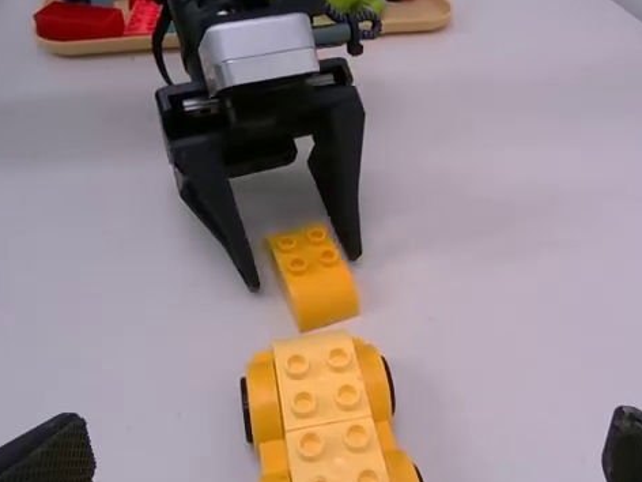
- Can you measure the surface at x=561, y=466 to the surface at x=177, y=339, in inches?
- Approx. 7.1in
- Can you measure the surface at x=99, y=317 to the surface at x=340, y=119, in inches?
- Approx. 6.1in
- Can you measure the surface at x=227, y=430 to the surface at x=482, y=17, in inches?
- Approx. 18.6in
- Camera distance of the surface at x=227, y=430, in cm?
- Approx. 22.7cm
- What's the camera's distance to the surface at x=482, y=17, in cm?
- Approx. 52.8cm
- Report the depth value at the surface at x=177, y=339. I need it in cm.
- Approx. 25.9cm
